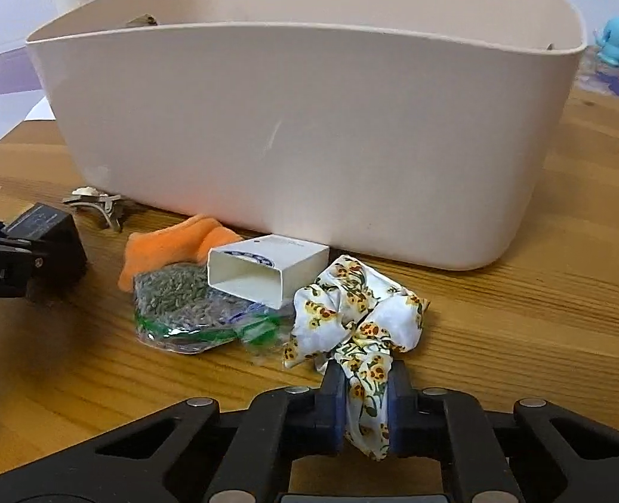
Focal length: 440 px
depth of the floral scrunchie:
147 mm
pixel of the beige bin:
(x=310, y=138)
